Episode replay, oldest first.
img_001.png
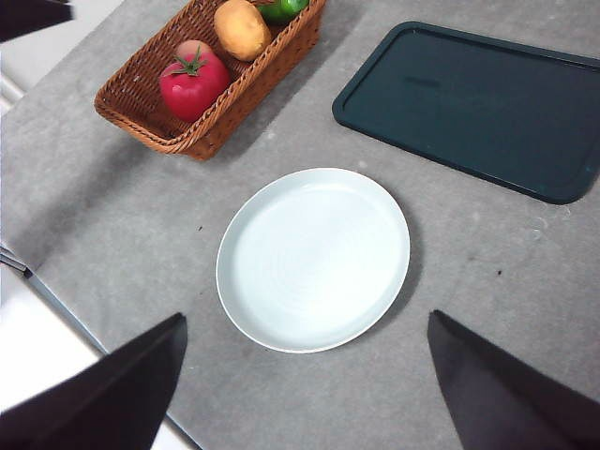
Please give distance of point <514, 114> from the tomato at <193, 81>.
I'd say 33.8 cm.
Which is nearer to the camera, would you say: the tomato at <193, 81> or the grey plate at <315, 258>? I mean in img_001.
That's the grey plate.
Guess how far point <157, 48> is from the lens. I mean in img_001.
55.3 cm or so.
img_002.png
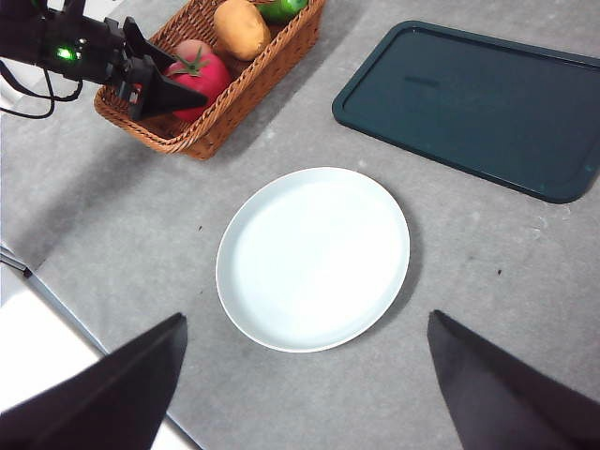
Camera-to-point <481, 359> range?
About 9.1 cm from the camera.
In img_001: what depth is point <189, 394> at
37.6 cm.
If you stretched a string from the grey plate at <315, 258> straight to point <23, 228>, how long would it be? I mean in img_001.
My estimate is 40.6 cm.
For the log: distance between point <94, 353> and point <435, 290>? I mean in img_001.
Around 33.6 cm.
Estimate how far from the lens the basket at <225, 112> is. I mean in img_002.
Estimated at 47.5 cm.
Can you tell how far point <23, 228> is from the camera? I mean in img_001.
It's 55.0 cm away.
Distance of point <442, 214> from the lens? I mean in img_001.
Around 38.5 cm.
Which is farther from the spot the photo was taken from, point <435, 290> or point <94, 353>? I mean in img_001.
Point <94, 353> lies farther out.
